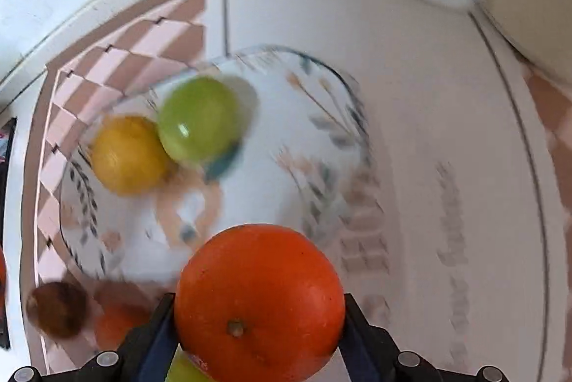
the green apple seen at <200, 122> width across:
55 millimetres
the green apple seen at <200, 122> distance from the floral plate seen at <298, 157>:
68 millimetres
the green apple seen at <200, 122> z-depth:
177 millimetres
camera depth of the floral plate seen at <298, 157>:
198 millimetres
